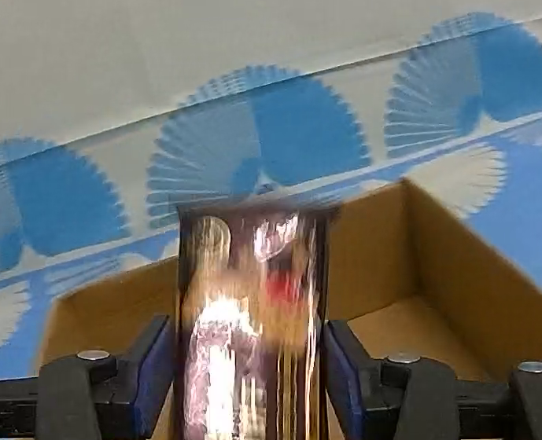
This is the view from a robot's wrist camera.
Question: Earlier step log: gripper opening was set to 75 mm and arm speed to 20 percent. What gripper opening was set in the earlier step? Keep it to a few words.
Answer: 75 mm

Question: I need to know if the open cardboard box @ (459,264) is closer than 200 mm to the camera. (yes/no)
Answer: No

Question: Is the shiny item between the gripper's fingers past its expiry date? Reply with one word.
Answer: Unknown

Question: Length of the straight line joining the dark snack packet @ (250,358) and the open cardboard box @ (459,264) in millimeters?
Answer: About 266 mm

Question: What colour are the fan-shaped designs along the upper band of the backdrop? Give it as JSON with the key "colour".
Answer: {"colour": "blue"}

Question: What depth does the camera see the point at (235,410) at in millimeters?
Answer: About 124 mm

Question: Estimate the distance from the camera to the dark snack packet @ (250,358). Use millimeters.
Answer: About 131 mm

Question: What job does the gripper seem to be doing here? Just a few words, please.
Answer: Moving a packet at a box

